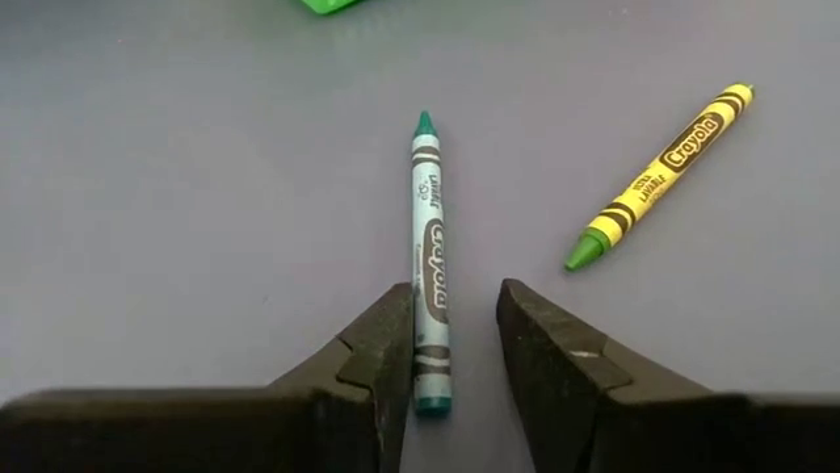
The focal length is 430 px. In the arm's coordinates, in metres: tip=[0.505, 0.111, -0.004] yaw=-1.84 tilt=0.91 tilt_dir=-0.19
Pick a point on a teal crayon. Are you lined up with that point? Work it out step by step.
Teal crayon: at (428, 250)
Where the gripper would land if it went straight down: (460, 307)
Gap right in the picture ≈ -0.007 m
Gap up in the picture ≈ 0.014 m
Picture right, in the arm's axes = (cos(yaw), sin(yaw)) = (cos(-1.84), sin(-1.84)) = (-0.266, -0.964)
Picture up, in the arm's axes = (-sin(yaw), cos(yaw)) = (0.964, -0.266)
Move = gap right × picture right + gap up × picture up = -0.007 × (-0.266, -0.964) + 0.014 × (0.964, -0.266) = (0.015, 0.003) m
New position = tip + move = (0.505, 0.111) + (0.015, 0.003) = (0.520, 0.114) m
Distance to move = √(0.015² + 0.003²) = 0.015 m
Lined up (within 0.02 m)? 0.015 < 0.02, so yes
